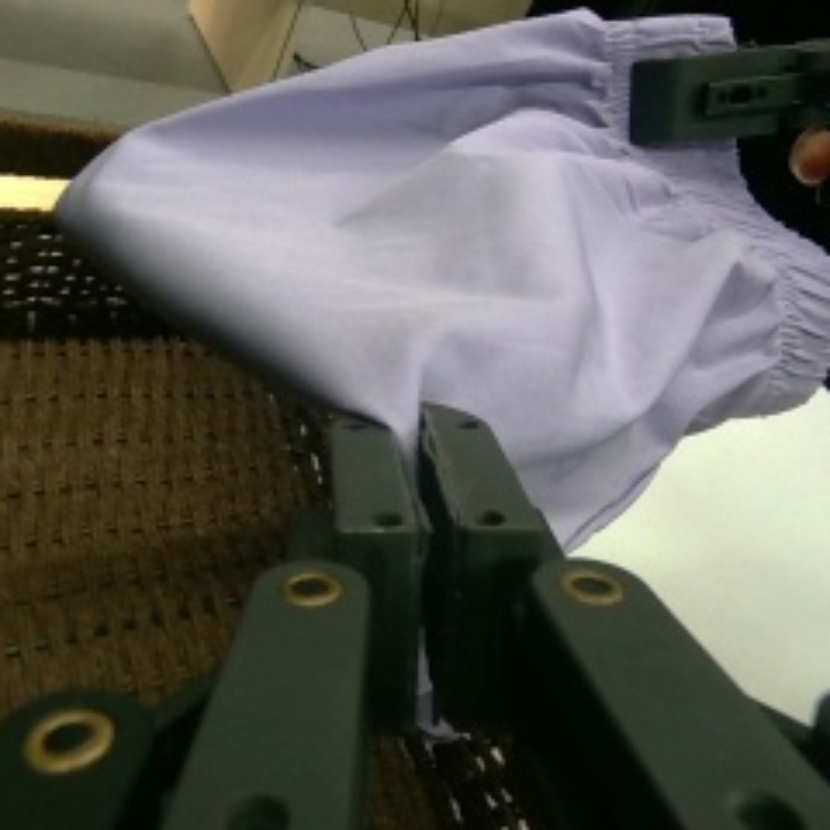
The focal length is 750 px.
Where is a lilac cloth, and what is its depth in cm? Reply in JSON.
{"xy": [399, 223], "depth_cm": 16.7}
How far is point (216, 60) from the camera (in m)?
2.06
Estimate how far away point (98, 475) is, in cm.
36.0
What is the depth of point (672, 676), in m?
0.06
